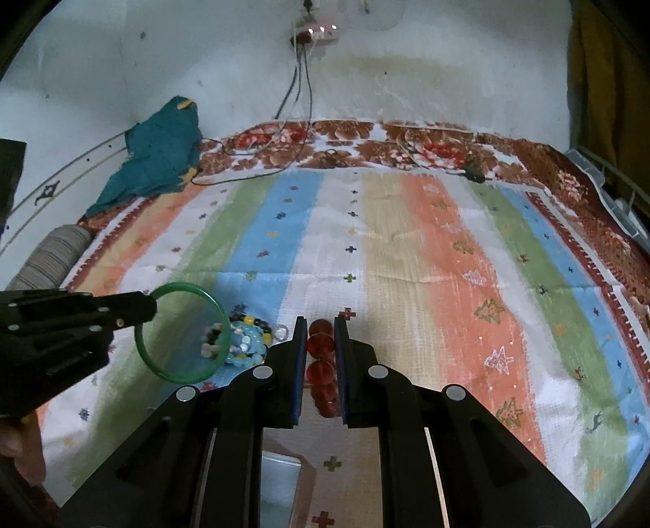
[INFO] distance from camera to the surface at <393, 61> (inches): 25
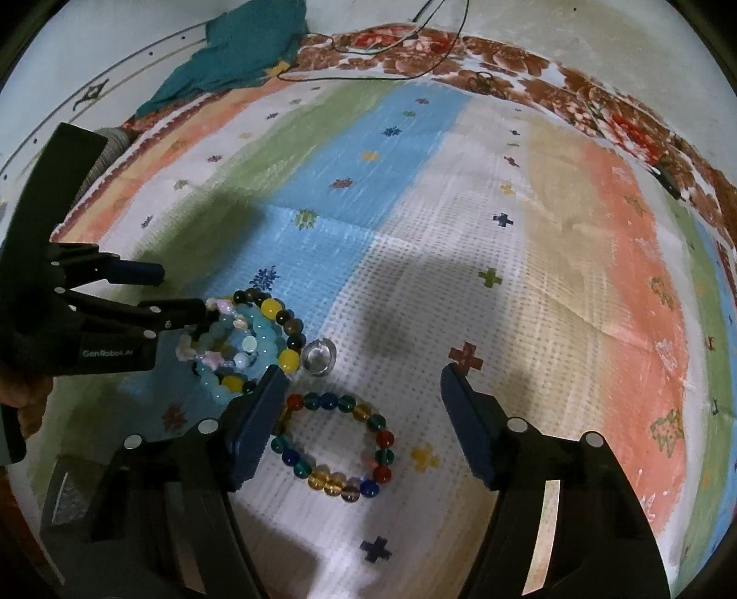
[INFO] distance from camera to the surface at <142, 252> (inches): 8
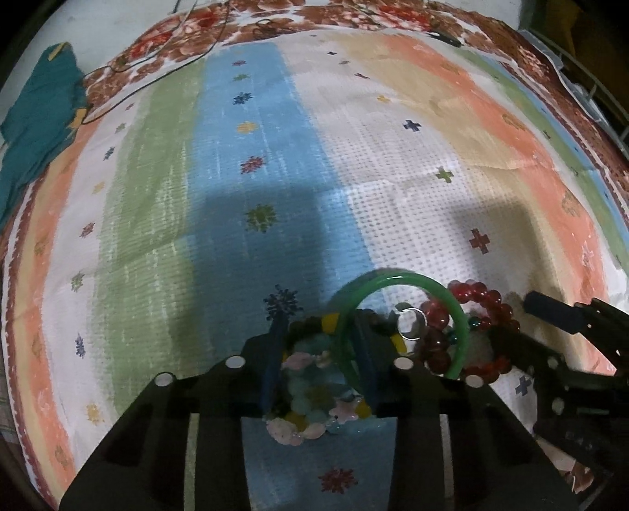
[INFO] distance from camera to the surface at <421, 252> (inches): 6
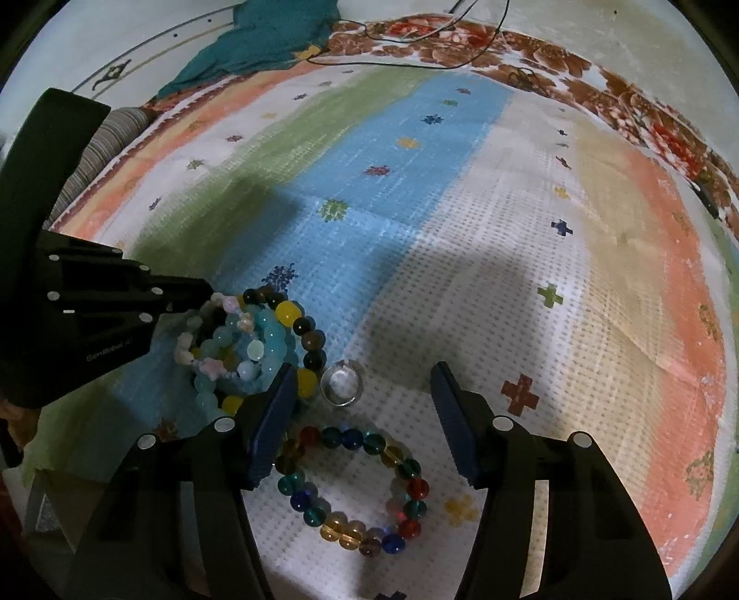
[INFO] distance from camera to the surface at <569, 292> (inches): 5
